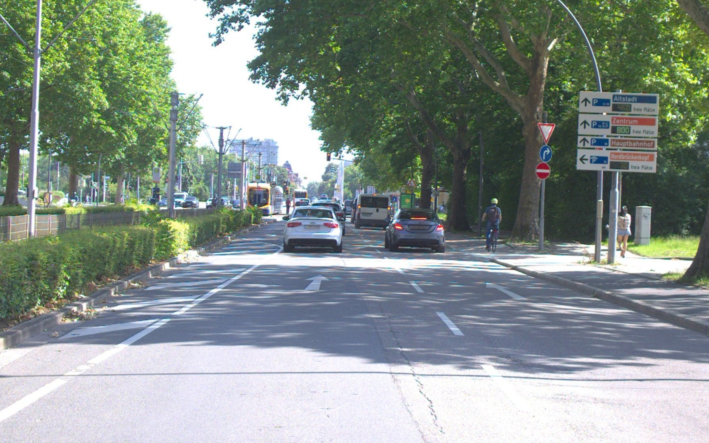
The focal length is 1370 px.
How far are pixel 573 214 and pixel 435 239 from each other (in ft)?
59.2

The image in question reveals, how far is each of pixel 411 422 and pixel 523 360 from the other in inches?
199

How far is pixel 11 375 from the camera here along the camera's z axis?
12.8 m

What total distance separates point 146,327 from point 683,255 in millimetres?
32858

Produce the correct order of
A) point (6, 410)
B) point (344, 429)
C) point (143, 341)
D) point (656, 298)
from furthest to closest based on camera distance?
point (656, 298) → point (143, 341) → point (6, 410) → point (344, 429)

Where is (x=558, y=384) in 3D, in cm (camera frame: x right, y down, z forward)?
(193, 153, 1295)

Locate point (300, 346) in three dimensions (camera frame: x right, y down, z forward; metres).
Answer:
(-0.60, 1.39, 15.25)

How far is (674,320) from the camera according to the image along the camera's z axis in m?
20.9

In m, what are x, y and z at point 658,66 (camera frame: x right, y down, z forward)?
(9.39, -4.75, 42.36)

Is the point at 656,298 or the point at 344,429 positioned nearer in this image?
the point at 344,429

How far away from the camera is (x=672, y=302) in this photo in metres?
24.3

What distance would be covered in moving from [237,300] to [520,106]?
33598 millimetres

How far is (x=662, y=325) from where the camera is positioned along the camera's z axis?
21155 mm

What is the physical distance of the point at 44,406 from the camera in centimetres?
1068

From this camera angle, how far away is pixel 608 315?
74.6 ft

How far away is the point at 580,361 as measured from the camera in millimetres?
15198

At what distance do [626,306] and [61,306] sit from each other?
34.6ft

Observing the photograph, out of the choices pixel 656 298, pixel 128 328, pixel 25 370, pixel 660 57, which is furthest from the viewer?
pixel 660 57

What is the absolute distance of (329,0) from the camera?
162ft

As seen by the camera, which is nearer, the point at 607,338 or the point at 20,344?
the point at 20,344

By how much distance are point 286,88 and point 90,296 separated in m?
35.3

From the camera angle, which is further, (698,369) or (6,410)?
(698,369)

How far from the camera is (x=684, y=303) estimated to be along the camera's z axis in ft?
79.5
